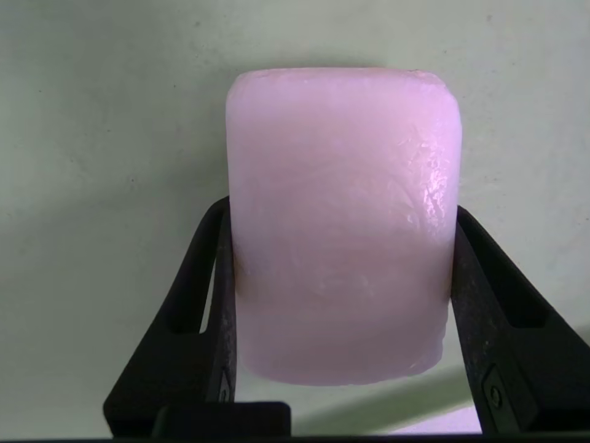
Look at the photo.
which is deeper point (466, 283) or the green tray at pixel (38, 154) the green tray at pixel (38, 154)
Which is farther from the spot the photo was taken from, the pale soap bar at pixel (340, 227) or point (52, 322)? point (52, 322)
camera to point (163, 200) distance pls 13.4 centimeters
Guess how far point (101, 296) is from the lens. 14.0 centimeters
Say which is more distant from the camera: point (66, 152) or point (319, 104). point (66, 152)
